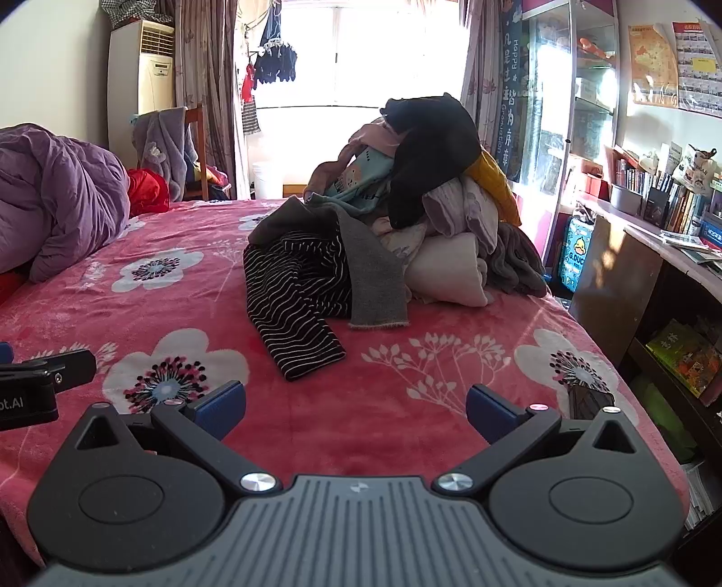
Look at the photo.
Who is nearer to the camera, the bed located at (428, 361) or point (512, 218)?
The bed located at (428, 361).

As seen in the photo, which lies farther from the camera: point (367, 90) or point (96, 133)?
Point (367, 90).

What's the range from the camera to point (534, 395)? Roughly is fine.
Approximately 381 mm.

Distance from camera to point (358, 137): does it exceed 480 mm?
Yes.

